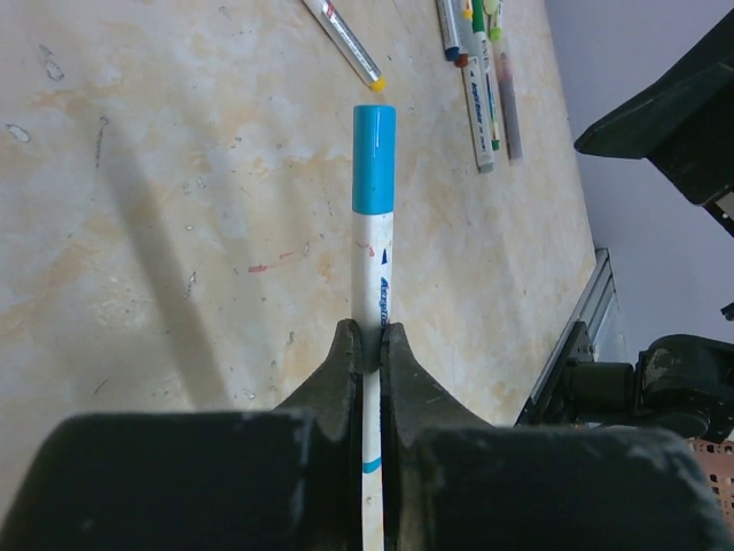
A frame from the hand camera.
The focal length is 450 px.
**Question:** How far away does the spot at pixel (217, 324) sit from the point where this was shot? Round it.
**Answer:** Approximately 18 cm

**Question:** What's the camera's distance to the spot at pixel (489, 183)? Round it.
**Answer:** Approximately 39 cm

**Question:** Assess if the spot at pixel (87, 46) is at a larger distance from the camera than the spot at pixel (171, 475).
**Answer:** Yep

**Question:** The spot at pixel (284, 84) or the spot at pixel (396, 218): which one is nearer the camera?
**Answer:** The spot at pixel (284, 84)

